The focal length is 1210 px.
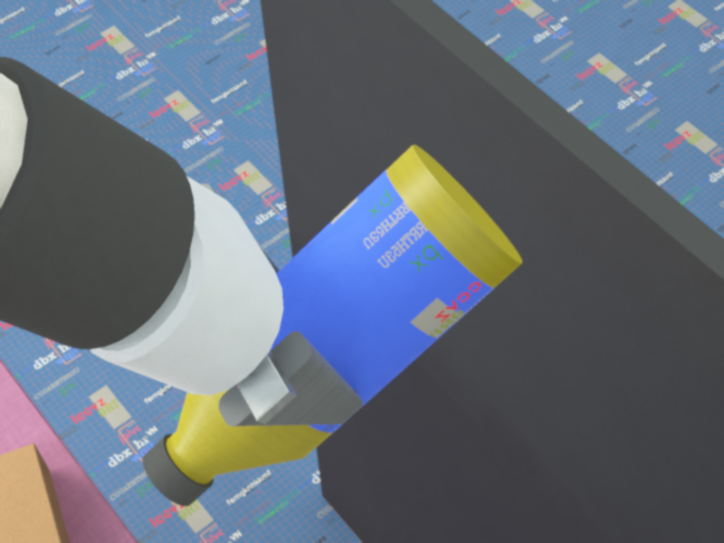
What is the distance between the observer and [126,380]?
5.957ft

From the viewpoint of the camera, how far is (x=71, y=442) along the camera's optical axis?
5.778 ft

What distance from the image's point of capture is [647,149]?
6.689 ft

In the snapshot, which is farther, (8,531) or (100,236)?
(8,531)

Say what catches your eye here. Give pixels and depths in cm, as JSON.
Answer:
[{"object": "bottle", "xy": [354, 312], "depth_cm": 47.4}]

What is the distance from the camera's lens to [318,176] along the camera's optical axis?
1.024 m

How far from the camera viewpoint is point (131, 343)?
1.296ft

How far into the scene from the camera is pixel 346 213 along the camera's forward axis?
1.612 ft

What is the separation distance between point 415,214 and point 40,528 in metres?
0.435

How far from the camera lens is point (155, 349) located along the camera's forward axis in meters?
0.394

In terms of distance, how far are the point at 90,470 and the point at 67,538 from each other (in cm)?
94.0

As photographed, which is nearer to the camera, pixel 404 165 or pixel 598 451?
pixel 404 165

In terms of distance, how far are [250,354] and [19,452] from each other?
448 mm

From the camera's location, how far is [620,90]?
2.114m

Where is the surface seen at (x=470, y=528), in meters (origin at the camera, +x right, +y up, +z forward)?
(0.111, -0.264, 1.235)

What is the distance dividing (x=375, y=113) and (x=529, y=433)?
0.958 ft

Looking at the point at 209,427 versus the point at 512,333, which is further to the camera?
the point at 512,333

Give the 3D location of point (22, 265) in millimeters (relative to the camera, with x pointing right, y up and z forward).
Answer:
(-98, 2, 347)
